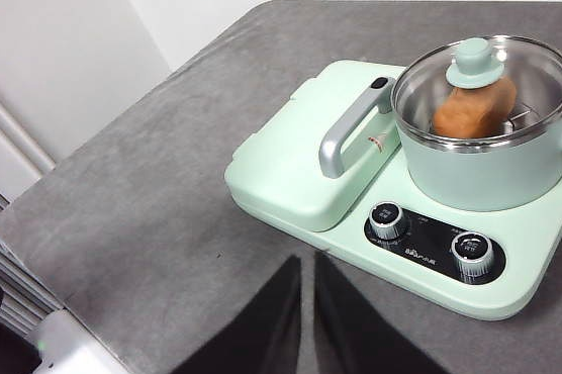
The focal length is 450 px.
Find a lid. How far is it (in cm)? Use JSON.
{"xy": [541, 73], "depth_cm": 42.6}
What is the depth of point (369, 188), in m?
0.49
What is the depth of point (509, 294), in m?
0.37
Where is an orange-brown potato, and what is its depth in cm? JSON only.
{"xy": [473, 113], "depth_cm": 41.7}
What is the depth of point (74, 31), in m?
1.38
